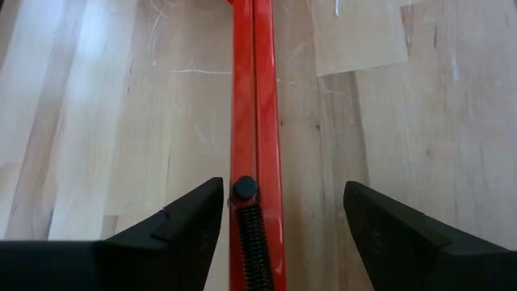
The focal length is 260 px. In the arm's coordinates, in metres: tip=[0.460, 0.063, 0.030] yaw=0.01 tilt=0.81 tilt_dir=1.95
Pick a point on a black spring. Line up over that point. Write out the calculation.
Black spring: pixel (252, 230)
Where the gripper would land: (284, 193)
Gap right in the image ≈ -0.008 m
Gap up in the image ≈ -0.016 m
Image right, in the arm's axes = (cos(yaw), sin(yaw)) = (cos(0.01), sin(0.01)) = (1.000, 0.010)
Image up, in the arm's axes = (-sin(yaw), cos(yaw)) = (-0.010, 1.000)
Move = gap right × image right + gap up × image up = -0.008 × (1.000, 0.010) + (-0.016) × (-0.010, 1.000) = (-0.008, -0.016) m
Goal = tip + move = (0.460, 0.063) + (-0.008, -0.016) = (0.452, 0.047) m
Length of the move = √((-0.008)² + (-0.016)²) = 0.018 m
Already lined up (within 0.02 m)? 0.018 < 0.02, so yes
